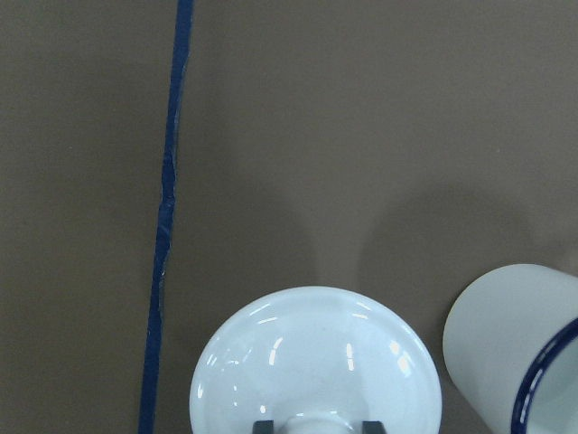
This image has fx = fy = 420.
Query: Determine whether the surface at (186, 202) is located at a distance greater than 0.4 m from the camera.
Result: No.
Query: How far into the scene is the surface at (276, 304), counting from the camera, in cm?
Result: 17.4 cm.
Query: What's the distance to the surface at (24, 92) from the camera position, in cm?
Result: 25.6 cm.
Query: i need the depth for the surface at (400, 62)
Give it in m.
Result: 0.255 m.
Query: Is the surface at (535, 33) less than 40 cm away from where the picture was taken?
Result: Yes.
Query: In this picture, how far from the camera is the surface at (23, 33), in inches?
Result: 9.9 in.
